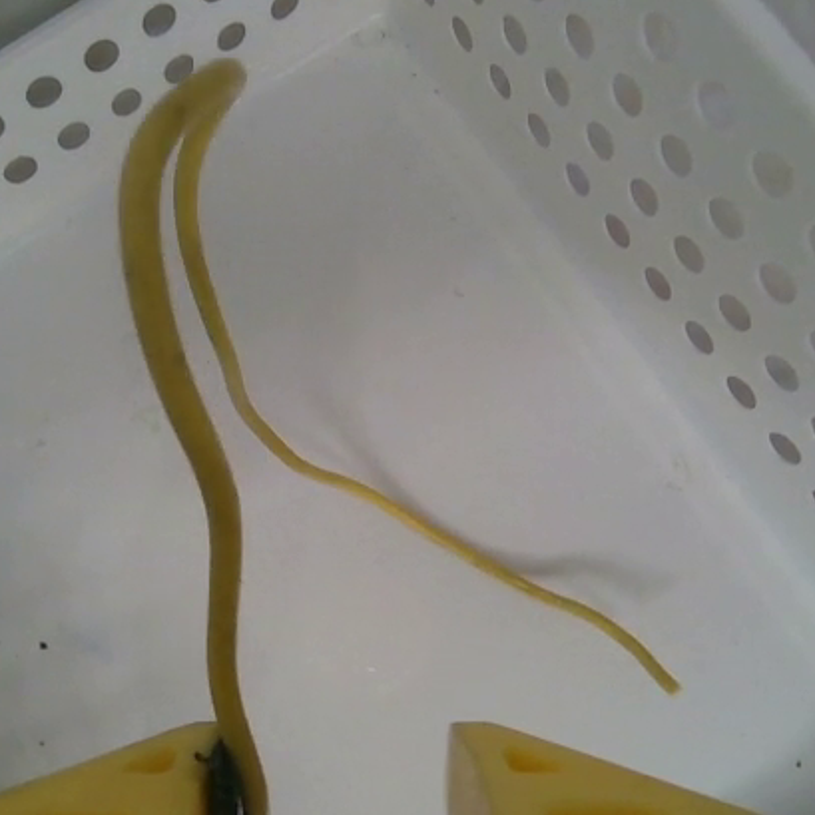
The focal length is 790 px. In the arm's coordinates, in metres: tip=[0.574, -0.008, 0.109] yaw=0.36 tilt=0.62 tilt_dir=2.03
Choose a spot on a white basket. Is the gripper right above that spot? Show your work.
White basket: pixel (572, 268)
Spot straight below the gripper: (366, 680)
Offset right in the image ≈ 0.051 m
Offset up in the image ≈ 0.097 m
Image right, in the arm's axes = (cos(yaw), sin(yaw)) = (cos(0.36), sin(0.36)) = (0.936, 0.352)
Image up, in the arm's axes = (-sin(yaw), cos(yaw)) = (-0.352, 0.936)
Move = offset right × image right + offset up × image up = 0.051 × (0.936, 0.352) + 0.097 × (-0.352, 0.936) = (0.014, 0.109) m
New position = tip + move = (0.574, -0.008) + (0.014, 0.109) = (0.588, 0.101) m
Length of the move = √(0.014² + 0.109²) = 0.110 m
Lined up (within 0.02 m)? 0.110 ≥ 0.02, so no
